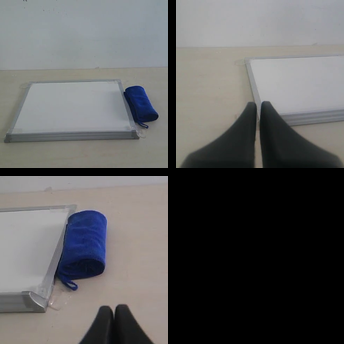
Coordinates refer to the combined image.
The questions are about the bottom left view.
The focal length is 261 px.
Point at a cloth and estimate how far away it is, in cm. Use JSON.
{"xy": [84, 244], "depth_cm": 39.9}
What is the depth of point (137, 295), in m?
0.358
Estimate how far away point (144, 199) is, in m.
0.591
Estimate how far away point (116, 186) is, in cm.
66.4
